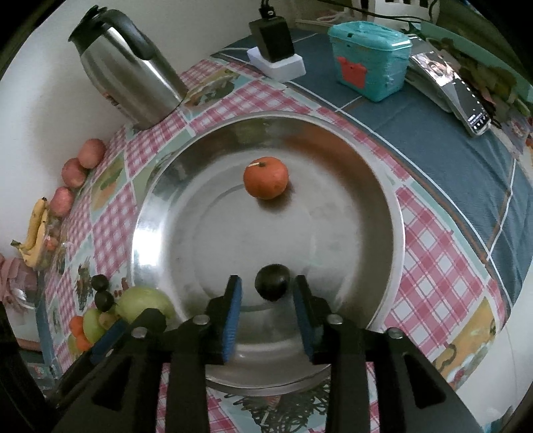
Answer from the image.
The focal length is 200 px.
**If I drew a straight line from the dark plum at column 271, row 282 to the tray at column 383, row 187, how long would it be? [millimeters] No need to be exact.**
99 mm

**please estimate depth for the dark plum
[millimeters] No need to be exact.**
131 mm

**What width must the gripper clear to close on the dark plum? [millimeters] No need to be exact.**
23 mm

